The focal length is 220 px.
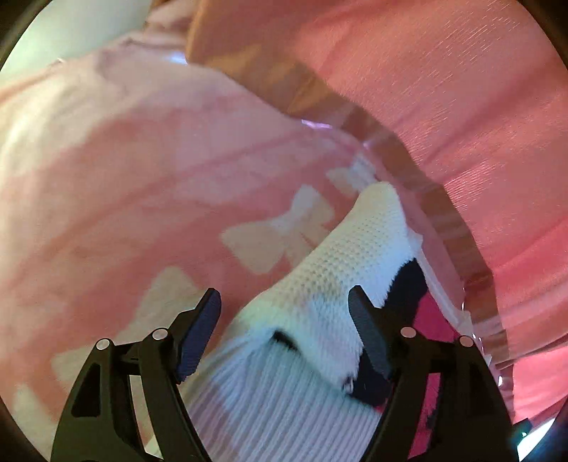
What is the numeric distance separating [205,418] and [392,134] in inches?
12.91

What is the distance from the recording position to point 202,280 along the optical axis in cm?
12.8

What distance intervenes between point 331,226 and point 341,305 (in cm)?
9.7

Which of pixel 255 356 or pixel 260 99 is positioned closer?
pixel 255 356

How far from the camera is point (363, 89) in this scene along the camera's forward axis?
203 mm

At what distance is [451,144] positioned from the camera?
20.0 centimetres

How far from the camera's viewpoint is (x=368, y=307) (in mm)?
90

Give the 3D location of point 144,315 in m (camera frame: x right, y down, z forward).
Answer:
(-0.074, 0.043, 0.097)

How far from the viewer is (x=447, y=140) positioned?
19.9cm

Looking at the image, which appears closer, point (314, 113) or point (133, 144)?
point (133, 144)

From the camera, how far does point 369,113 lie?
0.739ft

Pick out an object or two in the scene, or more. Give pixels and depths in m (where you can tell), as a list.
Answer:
- pink bow-patterned blanket (141, 198): 0.124 m
- small knitted sweater (340, 256): 0.134 m
- pale wall (71, 28)
- tan hem (381, 135): 0.244 m

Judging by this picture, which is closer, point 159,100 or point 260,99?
point 159,100

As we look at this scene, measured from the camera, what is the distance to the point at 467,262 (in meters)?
0.294

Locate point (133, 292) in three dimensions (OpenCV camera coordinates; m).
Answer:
(-0.082, 0.031, 0.099)

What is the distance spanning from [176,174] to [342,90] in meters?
0.211

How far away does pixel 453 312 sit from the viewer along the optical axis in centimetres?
26.4

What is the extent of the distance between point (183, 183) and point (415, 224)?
0.312 meters
